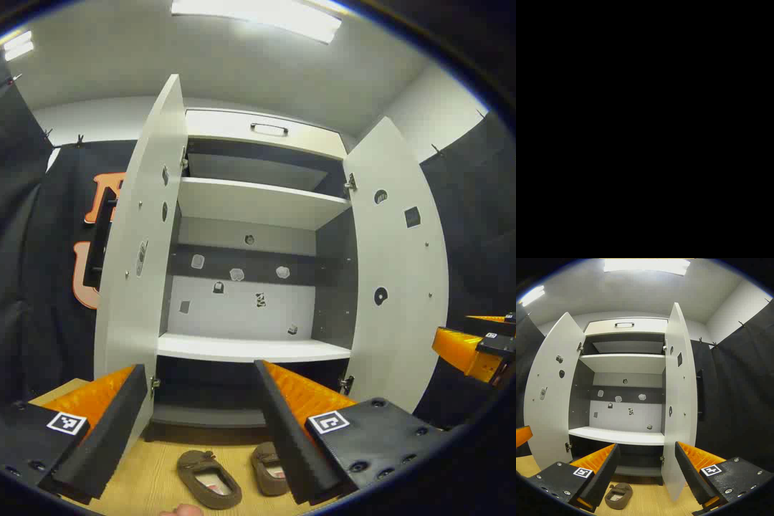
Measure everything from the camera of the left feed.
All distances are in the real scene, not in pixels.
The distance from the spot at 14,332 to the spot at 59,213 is 70.4 cm.
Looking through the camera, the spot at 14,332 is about 50.0 cm away.
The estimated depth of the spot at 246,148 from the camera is 67.6 cm.
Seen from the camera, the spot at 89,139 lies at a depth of 94.0 cm.
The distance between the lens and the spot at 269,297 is 88.6 cm.
